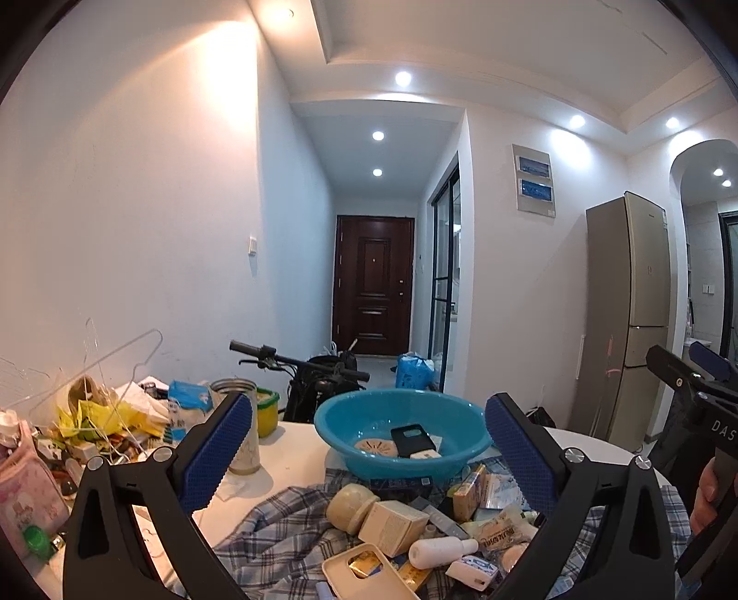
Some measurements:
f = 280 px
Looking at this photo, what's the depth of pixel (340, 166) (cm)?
That's 291.0 centimetres.
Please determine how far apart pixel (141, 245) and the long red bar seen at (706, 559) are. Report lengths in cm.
There isn't a long red bar in this view.
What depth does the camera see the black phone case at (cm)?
54.4 centimetres, roughly.
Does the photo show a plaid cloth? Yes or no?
yes
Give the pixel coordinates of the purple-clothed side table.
I can't see the purple-clothed side table here.
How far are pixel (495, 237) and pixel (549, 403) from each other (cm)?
Around 121.5 centimetres, point to point.
